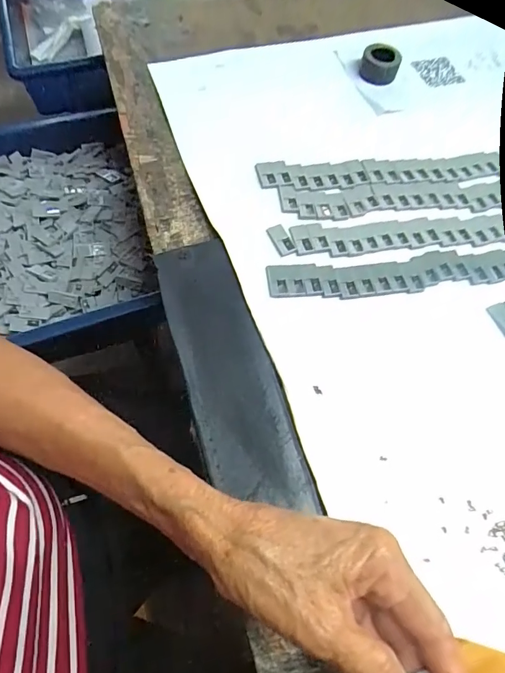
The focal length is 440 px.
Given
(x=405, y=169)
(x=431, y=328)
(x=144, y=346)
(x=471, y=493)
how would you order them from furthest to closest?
(x=144, y=346) → (x=405, y=169) → (x=431, y=328) → (x=471, y=493)

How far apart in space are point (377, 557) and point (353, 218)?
266 mm

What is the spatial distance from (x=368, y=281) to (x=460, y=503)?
0.17 metres

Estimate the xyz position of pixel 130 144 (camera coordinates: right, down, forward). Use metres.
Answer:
(-0.109, -0.171, 0.390)

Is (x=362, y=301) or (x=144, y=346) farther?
(x=144, y=346)

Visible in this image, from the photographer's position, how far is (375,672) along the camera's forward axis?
0.572ft

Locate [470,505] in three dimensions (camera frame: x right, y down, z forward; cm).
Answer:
(13.5, 10.4, 27.1)

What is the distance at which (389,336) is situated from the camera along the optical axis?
0.32 meters

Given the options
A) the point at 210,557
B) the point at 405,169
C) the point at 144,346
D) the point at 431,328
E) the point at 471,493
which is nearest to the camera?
the point at 210,557

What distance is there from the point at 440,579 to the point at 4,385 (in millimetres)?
267

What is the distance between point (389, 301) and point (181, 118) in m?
0.30

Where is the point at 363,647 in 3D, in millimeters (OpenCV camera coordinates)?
(44, 123, 173)

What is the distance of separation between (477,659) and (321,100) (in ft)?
1.67

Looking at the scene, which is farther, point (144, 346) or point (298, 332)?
point (144, 346)

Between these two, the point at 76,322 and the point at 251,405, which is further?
the point at 76,322

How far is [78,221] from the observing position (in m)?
0.49

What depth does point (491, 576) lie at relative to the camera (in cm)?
25.3

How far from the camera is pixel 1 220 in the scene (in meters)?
0.48

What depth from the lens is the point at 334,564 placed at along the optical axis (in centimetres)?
18.1

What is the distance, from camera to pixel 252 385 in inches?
11.23

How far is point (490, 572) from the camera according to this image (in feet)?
0.83

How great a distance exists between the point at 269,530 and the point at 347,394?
137 mm

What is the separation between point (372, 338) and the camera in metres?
0.32
